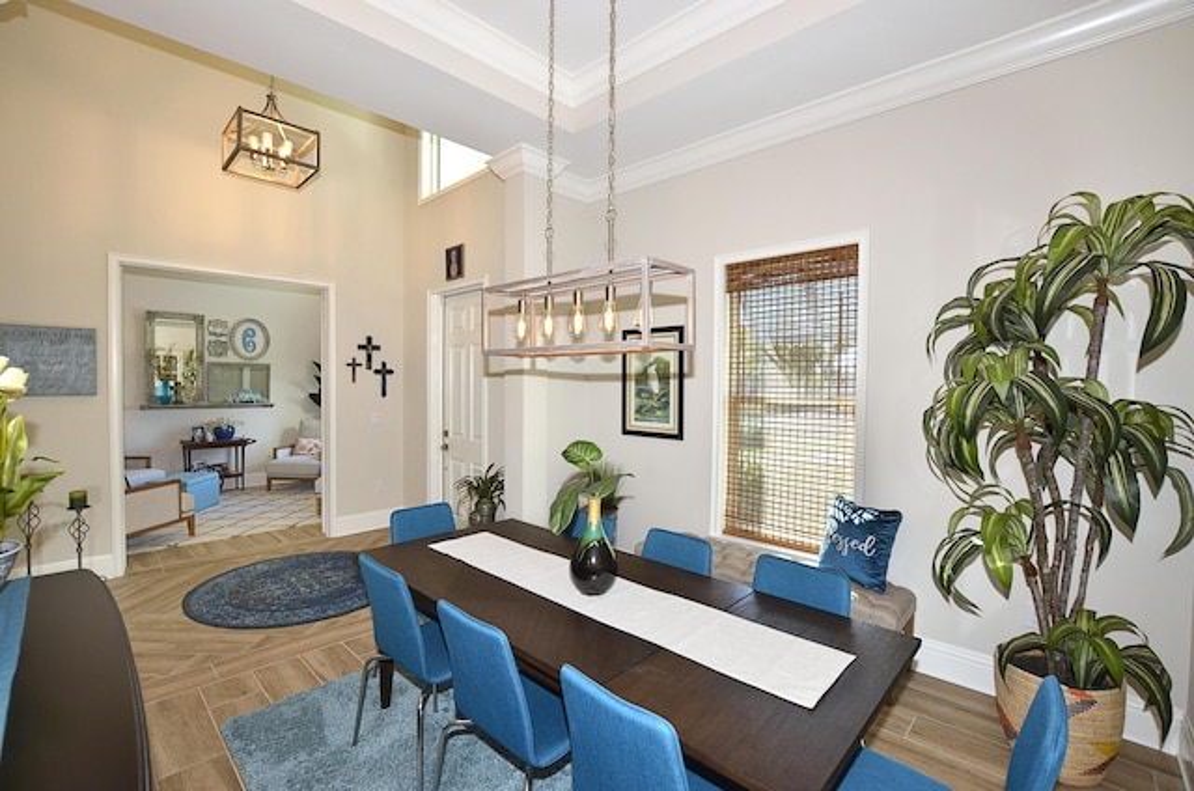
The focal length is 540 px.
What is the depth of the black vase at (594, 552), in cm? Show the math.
Edge pixels: (594, 497), (593, 595)
Physical size: about 35.2 cm
Size in the image = sqrt((594 - 593)^2 + (595 - 497)^2) = 98 px
Depth = focal length * physical size / size in the image = 540 * 35.2 / 98 = 194.0 cm
